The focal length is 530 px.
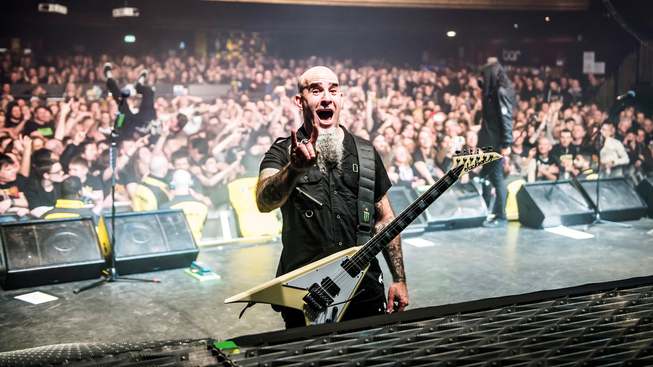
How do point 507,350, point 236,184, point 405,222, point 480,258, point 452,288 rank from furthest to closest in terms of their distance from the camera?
point 236,184
point 480,258
point 452,288
point 405,222
point 507,350

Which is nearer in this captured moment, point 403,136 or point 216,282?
point 216,282

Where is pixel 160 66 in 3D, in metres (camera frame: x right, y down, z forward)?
(-2.22, -1.57, 7.04)

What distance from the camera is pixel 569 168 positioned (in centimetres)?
899

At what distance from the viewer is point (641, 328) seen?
1.16 m

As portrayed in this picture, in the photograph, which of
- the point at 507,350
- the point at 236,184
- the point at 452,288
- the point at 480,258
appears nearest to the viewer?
the point at 507,350

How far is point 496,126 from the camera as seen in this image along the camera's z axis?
8406mm

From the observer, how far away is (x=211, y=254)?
660 cm

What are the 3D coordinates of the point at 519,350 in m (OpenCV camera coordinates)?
(0.39, 0.34, 1.06)

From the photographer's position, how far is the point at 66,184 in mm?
6594

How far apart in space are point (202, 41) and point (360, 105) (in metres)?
2.50

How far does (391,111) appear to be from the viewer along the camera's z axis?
821 centimetres

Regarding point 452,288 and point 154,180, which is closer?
point 452,288

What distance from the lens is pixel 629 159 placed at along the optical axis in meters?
9.23

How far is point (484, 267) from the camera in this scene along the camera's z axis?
5816 mm

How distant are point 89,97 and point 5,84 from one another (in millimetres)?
925

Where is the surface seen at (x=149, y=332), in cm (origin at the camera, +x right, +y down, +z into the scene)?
(-136, 114, 404)

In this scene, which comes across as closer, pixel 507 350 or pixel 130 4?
pixel 507 350

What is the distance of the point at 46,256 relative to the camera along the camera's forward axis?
525 centimetres

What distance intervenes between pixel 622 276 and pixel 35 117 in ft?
22.7

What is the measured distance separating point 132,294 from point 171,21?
389 cm

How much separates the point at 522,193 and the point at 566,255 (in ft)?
6.04

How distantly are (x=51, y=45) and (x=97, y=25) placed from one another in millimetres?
610
